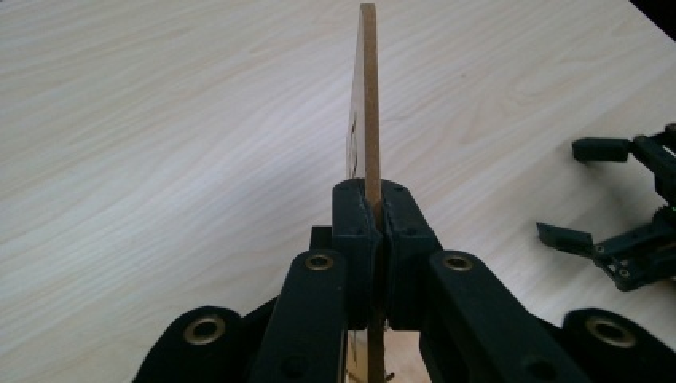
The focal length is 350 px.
the spot at 370,280 depth from viewpoint (centimeters): 8.1
direct distance the spot at 463,205–the thin brown fibreboard panel at pixel 367,102 (centimeters): 23.5
depth to the spot at 48,144 (centimeters): 28.7
the thin brown fibreboard panel at pixel 367,102 or the spot at 463,205 farther away: spot at 463,205
camera depth of the spot at 418,155 (centimeters): 31.7
the spot at 136,273 distance from viewpoint (centimeters): 26.0
